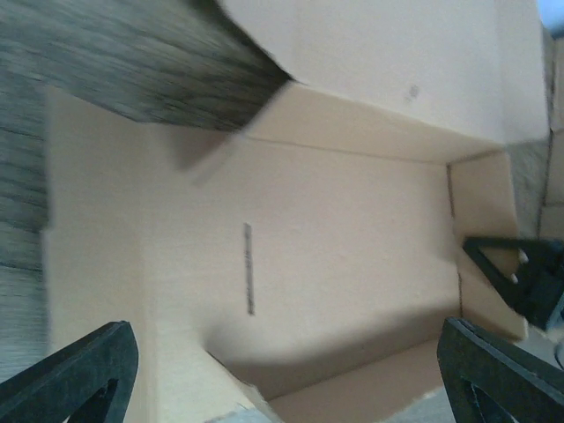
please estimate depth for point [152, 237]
approx. 19.6 centimeters
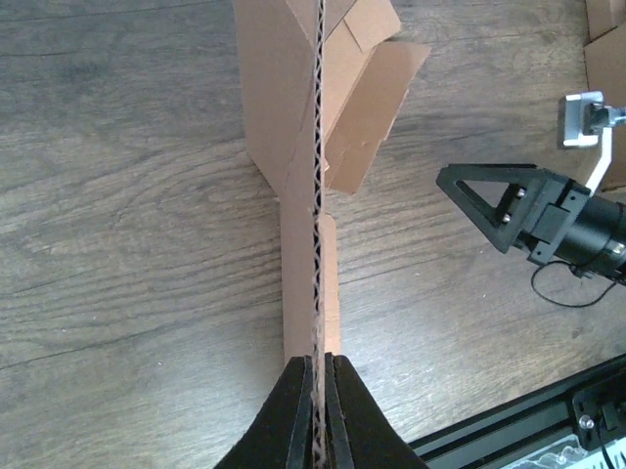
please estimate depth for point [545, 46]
approx. 46.6 centimeters
